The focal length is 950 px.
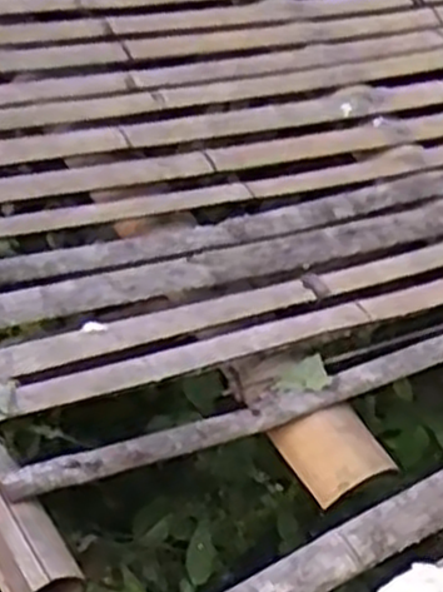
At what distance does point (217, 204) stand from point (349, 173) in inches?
6.75

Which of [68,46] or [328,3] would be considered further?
[328,3]

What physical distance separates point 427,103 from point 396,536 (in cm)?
62.6

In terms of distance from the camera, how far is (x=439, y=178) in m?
1.094

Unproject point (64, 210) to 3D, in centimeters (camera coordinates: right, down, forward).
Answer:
(-15.6, -8.4, 95.6)

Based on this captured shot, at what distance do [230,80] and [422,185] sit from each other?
0.886 feet

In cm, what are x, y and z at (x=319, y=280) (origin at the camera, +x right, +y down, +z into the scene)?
(9.8, -1.4, 94.9)

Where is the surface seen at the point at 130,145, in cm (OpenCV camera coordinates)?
(-9.9, -16.2, 105.1)

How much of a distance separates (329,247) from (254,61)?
0.343m

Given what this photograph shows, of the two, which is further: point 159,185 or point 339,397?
point 159,185

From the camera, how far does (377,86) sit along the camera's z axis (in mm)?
1203

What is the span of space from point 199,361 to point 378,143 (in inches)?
16.43

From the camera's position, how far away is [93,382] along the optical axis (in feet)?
2.629

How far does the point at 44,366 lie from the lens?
0.807 m

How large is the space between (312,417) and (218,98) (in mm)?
453

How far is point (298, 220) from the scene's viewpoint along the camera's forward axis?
39.65 inches

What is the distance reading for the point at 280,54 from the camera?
1228 millimetres

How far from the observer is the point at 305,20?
4.148 ft

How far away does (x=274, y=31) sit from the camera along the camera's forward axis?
1257mm

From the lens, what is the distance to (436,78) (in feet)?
4.024

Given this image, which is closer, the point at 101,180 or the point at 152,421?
the point at 152,421

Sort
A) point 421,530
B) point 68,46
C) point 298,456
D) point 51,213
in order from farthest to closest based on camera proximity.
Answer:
point 68,46, point 51,213, point 298,456, point 421,530

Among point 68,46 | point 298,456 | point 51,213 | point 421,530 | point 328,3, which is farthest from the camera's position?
point 328,3
